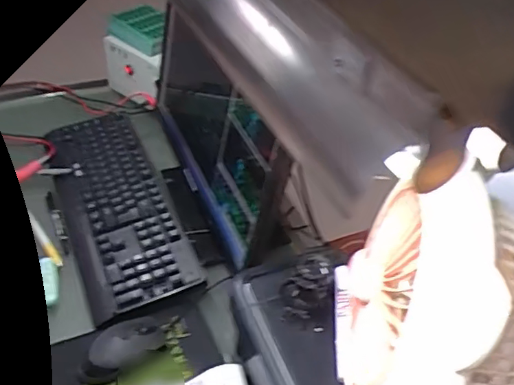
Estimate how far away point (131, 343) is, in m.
0.669
